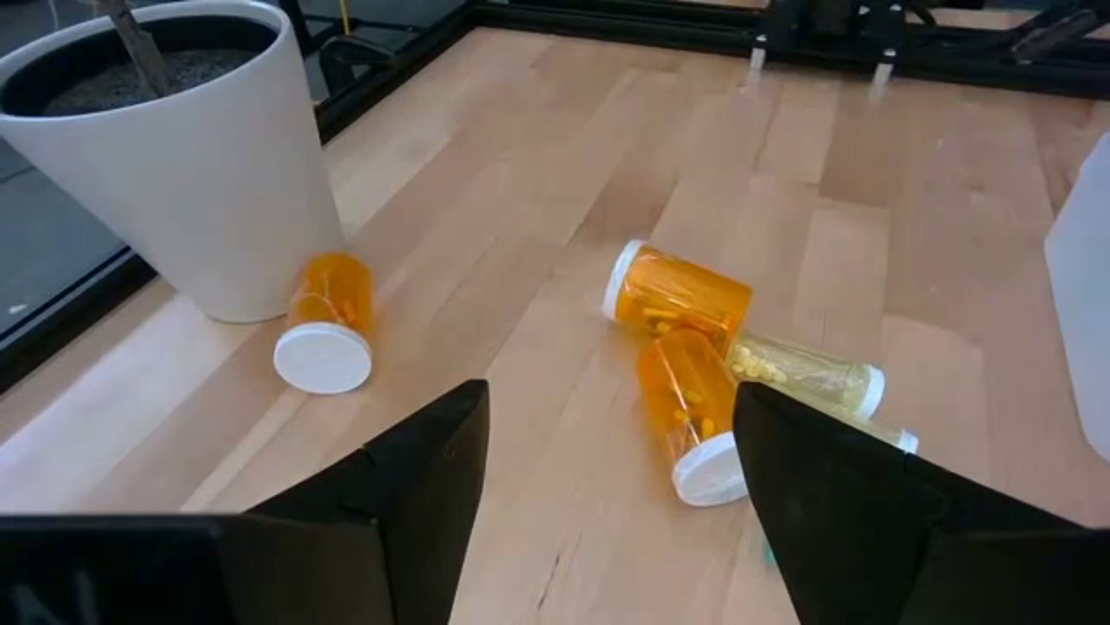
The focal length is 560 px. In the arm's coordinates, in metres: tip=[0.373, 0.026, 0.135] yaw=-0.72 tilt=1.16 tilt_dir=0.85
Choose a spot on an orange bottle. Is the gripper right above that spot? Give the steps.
Orange bottle: at (321, 349)
Going straight down, the gripper lands: below the picture
Offset right in the picture ~ -0.128 m
Offset up in the picture ~ 0.120 m
Picture right, in the arm's axes = (cos(yaw), sin(yaw)) = (cos(-0.72), sin(-0.72)) = (0.752, -0.659)
Picture up, in the arm's axes = (-sin(yaw), cos(yaw)) = (0.659, 0.752)
Move = offset right * picture right + offset up * picture up = -0.128 * (0.752, -0.659) + 0.120 * (0.659, 0.752) = (-0.017, 0.175) m
Target = tip + move = (0.373, 0.026) + (-0.017, 0.175) = (0.356, 0.201) m
Distance to move = sqrt((-0.017)**2 + 0.175**2) = 0.176 m
Lined up (within 0.02 m)? 0.176 >= 0.02, so no
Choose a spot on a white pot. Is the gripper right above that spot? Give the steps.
White pot: at (191, 165)
Going straight down, the gripper lands: below the picture
Offset right in the picture ~ -0.175 m
Offset up in the picture ~ 0.159 m
Picture right, in the arm's axes = (cos(yaw), sin(yaw)) = (cos(-0.72), sin(-0.72)) = (0.752, -0.659)
Picture up, in the arm's axes = (-sin(yaw), cos(yaw)) = (0.659, 0.752)
Move = offset right * picture right + offset up * picture up = -0.175 * (0.752, -0.659) + 0.159 * (0.659, 0.752) = (-0.027, 0.235) m
Target = tip + move = (0.373, 0.026) + (-0.027, 0.235) = (0.346, 0.261) m
Distance to move = sqrt((-0.027)**2 + 0.235**2) = 0.237 m
Lined up (within 0.02 m)? 0.237 >= 0.02, so no
